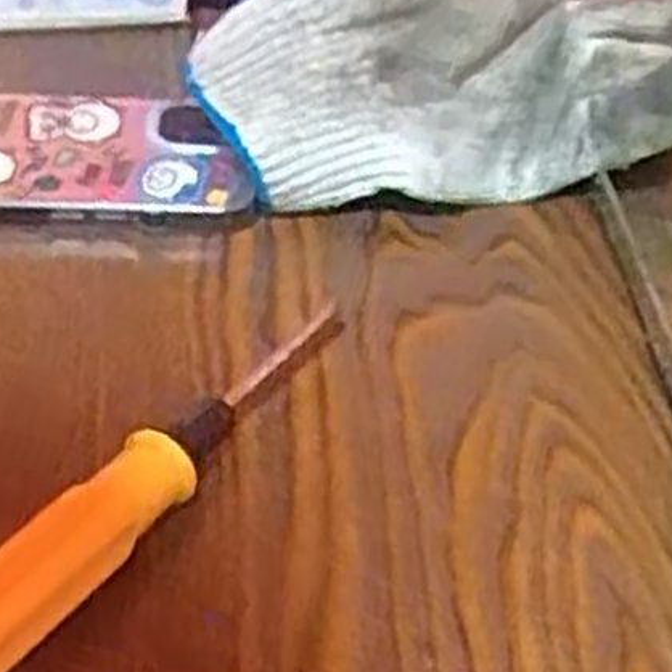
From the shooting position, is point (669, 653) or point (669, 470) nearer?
point (669, 653)

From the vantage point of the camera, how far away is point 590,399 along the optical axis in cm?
34.6

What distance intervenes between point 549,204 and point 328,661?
0.19 metres

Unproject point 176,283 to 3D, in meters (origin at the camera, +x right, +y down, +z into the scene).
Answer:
(-0.050, -0.016, 0.397)

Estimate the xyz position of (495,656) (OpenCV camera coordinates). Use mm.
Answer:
(36, 72, 280)

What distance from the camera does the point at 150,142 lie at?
0.43 meters

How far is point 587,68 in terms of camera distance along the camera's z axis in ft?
1.34

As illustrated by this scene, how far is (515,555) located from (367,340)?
0.09 m

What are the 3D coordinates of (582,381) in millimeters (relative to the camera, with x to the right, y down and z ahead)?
(68, 13, 351)

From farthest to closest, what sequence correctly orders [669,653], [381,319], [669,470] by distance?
[381,319]
[669,470]
[669,653]

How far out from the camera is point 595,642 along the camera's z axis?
28.7 cm

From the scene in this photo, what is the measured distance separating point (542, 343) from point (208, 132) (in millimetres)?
136

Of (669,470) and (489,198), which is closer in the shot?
(669,470)

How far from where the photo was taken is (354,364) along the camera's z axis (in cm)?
36.1

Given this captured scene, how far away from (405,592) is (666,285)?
0.14m

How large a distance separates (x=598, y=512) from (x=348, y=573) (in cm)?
6.5

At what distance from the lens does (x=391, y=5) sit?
0.40 metres

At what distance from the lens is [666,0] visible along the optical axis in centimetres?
40.4

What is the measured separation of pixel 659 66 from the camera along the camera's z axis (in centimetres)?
39.3

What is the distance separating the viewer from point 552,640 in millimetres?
285

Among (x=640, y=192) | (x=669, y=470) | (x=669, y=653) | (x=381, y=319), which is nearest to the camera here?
(x=669, y=653)

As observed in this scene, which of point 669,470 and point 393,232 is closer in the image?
point 669,470

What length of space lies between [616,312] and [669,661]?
0.399 ft
